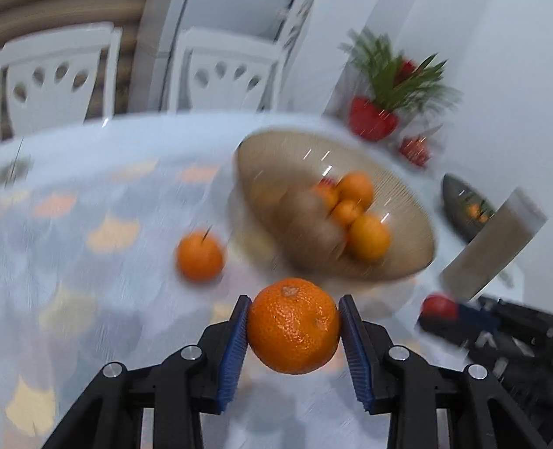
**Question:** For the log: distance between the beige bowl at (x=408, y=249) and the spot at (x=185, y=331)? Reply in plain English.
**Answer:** Straight-line distance, the beige bowl at (x=408, y=249) to the spot at (x=185, y=331): 279 millimetres.

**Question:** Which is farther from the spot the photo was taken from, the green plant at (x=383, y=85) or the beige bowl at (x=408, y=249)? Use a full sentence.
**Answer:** Between the green plant at (x=383, y=85) and the beige bowl at (x=408, y=249), the greater distance from the camera belongs to the green plant.

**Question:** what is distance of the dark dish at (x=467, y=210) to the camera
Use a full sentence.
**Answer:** The camera sees the dark dish at (x=467, y=210) at a depth of 469 millimetres.

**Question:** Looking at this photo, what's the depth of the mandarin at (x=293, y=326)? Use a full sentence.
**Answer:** The mandarin at (x=293, y=326) lies at roughly 94 millimetres from the camera.

